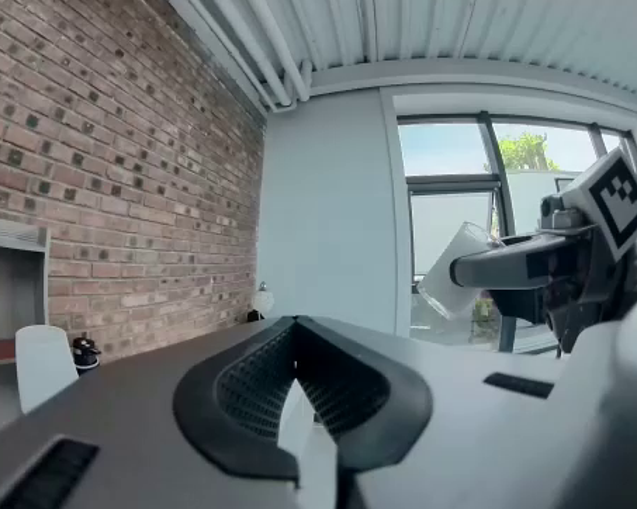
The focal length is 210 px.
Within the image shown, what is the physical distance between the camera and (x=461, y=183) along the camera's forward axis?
1.647m

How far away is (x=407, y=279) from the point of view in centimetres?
144.0

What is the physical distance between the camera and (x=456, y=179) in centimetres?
165.5

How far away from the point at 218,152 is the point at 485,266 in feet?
4.444

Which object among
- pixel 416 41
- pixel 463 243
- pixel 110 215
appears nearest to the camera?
pixel 463 243

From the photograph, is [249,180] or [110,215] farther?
[249,180]

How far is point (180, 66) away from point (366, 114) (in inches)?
55.23

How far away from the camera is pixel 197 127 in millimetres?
893

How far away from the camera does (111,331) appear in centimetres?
56.8

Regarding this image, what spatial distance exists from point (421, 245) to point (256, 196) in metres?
1.439

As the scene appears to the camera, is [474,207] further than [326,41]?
Yes

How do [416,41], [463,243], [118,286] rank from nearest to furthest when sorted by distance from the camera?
[463,243] → [118,286] → [416,41]

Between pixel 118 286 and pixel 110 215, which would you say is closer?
pixel 110 215

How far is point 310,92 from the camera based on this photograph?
1.394 metres

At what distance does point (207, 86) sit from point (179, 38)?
32.3 cm

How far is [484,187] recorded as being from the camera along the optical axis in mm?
1592

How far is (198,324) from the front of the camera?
3.441 feet

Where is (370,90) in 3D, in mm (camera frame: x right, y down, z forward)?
(492, -1398, 1505)

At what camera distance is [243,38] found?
776 mm

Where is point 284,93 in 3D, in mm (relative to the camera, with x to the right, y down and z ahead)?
(-231, -1192, 1288)

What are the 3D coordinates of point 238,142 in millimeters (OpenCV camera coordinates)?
(-558, -779, 1288)

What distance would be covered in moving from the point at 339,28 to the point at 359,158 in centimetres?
102.1

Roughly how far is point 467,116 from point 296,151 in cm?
175.3
